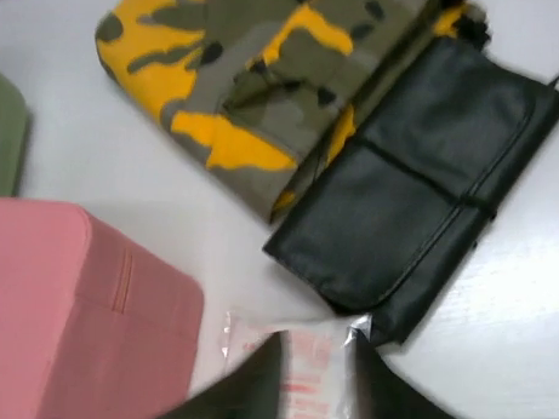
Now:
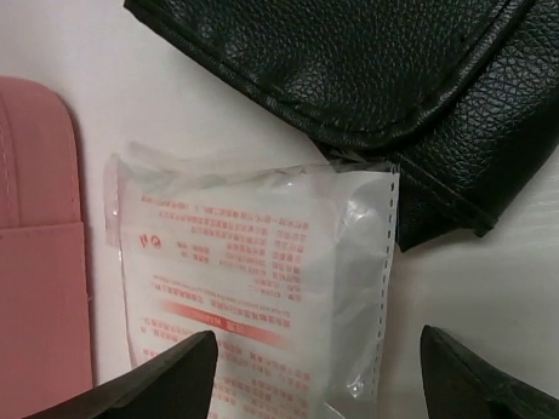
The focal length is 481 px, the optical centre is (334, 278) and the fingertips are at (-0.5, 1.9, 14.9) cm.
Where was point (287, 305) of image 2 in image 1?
[319, 372]
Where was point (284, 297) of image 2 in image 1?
[319, 368]
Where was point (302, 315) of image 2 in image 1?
[327, 375]
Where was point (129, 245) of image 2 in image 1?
[234, 348]
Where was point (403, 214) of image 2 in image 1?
[372, 334]
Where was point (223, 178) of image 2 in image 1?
[290, 320]
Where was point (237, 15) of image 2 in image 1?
[312, 259]
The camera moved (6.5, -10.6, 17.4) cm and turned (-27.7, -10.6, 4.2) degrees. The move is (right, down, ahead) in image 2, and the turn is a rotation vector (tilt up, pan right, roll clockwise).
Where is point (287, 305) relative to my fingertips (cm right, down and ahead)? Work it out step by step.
Same point in image 1: (319, 372)
Lens distortion: small
With the camera's turn undone = (319, 372) rotated by (27.7, 10.6, -4.2) degrees = (409, 131)
Parallax in y = 131 - 305 = -174 px
Pixels from centre = 131 - 278 = -147 px
Depth = (focal length * move down - pixels from centre * move ahead) / parallax = (481 * (-10.6) - (-147) * 17.4) / (-174) = (-5098.6 - (-2557.8)) / (-174) = -2540.8 / (-174) = 14.6 cm
Right of the camera = (x - centre x) * depth / focal length = (287 - 334) * 14.6 / 481 = -1.4 cm
Down from the camera = (y - centre y) * depth / focal length = (305 - 278) * 14.6 / 481 = 0.8 cm
Offset = (right, down, depth) - fingertips = (-1.4, 0.8, 14.6) - (-0.5, 1.9, 14.9) = (-0.9, -1.1, -0.3) cm
Is that point where the fingertips would close? maybe
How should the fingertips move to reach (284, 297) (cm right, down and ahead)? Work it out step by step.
Same point in image 1: (319, 368)
Lens distortion: small
With the camera's turn undone = (319, 368) rotated by (27.7, 10.6, -4.2) degrees = (409, 127)
Parallax in y = 127 - 297 = -170 px
Pixels from centre = 127 - 278 = -151 px
Depth = (focal length * move down - pixels from centre * move ahead) / parallax = (481 * (-10.6) - (-151) * 17.4) / (-170) = (-5098.6 - (-2627.4)) / (-170) = -2471.2 / (-170) = 14.5 cm
Right of the camera = (x - centre x) * depth / focal length = (284 - 334) * 14.5 / 481 = -1.5 cm
Down from the camera = (y - centre y) * depth / focal length = (297 - 278) * 14.5 / 481 = 0.6 cm
Offset = (right, down, depth) - fingertips = (-1.5, 0.6, 14.5) - (-0.5, 1.9, 14.9) = (-1.0, -1.3, -0.4) cm
Is that point where the fingertips would close? maybe
